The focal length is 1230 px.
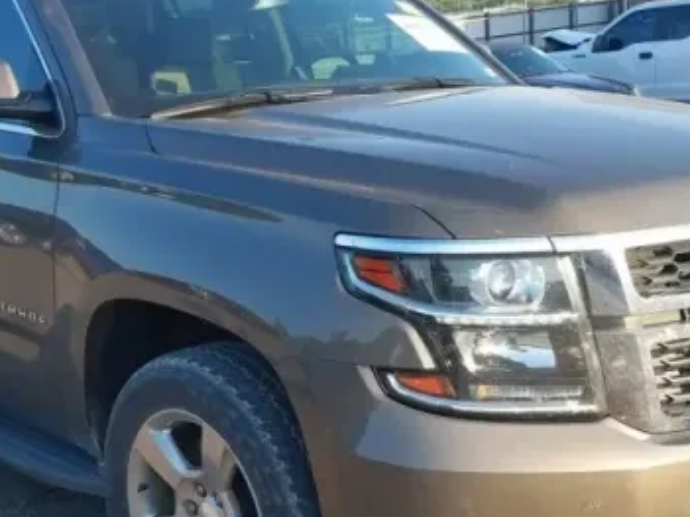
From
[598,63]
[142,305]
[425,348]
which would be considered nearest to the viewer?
[425,348]

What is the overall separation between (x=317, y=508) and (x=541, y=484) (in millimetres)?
539

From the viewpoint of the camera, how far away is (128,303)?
330cm

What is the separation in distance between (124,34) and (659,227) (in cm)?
184

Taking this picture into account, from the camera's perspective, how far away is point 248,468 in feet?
9.32

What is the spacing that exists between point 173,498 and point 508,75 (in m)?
2.01

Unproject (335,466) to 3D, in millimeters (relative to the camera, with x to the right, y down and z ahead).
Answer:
(-22, 451, 2653)

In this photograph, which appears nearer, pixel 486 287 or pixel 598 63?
pixel 486 287

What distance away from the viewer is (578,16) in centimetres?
3441

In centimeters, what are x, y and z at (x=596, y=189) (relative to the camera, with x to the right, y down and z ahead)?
(53, -15, 266)

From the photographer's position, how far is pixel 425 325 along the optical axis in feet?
8.40

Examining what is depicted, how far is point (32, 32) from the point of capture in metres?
3.70

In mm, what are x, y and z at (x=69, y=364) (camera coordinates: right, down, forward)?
(-785, 303, 3469)

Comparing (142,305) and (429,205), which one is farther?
(142,305)

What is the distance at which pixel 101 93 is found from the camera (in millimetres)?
3496

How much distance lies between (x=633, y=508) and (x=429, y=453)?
0.44 meters

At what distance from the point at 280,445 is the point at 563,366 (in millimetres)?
677

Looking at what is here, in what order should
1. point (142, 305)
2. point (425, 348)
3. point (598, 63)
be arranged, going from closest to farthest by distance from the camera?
point (425, 348), point (142, 305), point (598, 63)

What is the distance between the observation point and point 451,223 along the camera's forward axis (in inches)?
102

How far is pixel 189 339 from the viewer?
3373mm

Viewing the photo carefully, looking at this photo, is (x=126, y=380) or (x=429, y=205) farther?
(x=126, y=380)

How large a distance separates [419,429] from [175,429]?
0.87 meters

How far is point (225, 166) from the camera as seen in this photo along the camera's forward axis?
3.04 metres
